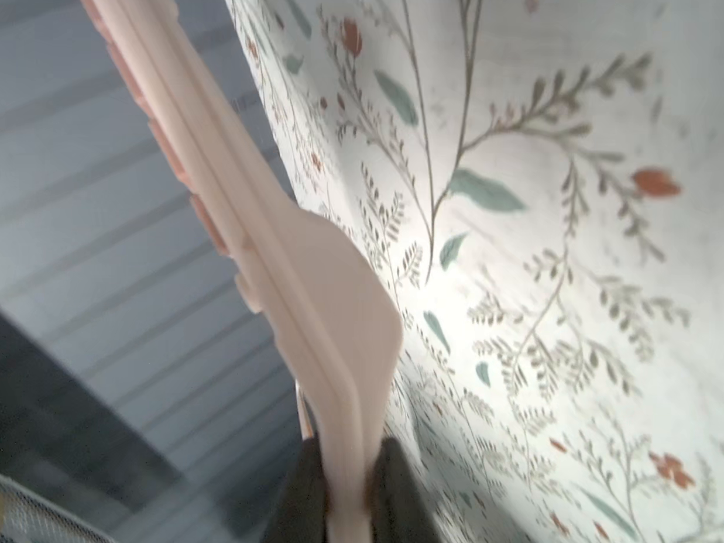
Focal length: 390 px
Distance, the surface at <611, 421> to the surface at <353, 442>?
~5.3in
Can you tell how far the surface at <611, 421> is from the camera?
Roughly 6.6in.
In three-dimensional space, how far apart are the surface at <529, 332> and the surface at <671, 377>?
Roughly 2.3in.
